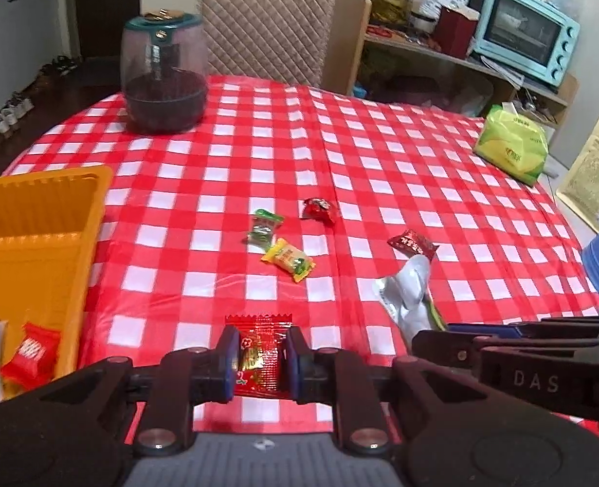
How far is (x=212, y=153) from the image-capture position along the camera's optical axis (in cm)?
46.5

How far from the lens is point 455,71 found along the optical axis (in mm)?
1356

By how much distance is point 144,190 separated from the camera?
0.39m

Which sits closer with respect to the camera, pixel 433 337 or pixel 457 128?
pixel 433 337

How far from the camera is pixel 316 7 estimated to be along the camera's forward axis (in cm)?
97.7

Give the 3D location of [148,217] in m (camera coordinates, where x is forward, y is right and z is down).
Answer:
(0.364, -0.161, -0.028)

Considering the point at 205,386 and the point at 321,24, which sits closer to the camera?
the point at 205,386

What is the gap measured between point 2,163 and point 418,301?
7.090ft

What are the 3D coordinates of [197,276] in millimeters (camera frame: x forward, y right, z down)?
(327, -94, 31)

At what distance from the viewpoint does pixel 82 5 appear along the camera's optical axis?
7.103 ft

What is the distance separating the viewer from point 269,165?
18.18 inches

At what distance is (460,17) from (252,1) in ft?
2.11

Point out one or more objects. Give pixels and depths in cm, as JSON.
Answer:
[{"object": "red snack packet", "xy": [257, 352], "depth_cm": 14.1}, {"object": "teal lid", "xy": [182, 20], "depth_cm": 39.0}, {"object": "orange tray", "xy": [45, 201], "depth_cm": 30.5}, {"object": "green tissue pack", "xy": [512, 145], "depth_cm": 55.0}, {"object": "green candy", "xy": [264, 226], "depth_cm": 36.7}, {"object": "table", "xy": [371, 142], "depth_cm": 55.2}]

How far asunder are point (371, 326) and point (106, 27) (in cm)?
323.8

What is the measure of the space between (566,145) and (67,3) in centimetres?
348.5

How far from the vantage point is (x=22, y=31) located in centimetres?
167.0

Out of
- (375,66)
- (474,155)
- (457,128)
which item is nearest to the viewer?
(474,155)

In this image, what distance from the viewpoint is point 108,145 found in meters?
0.45
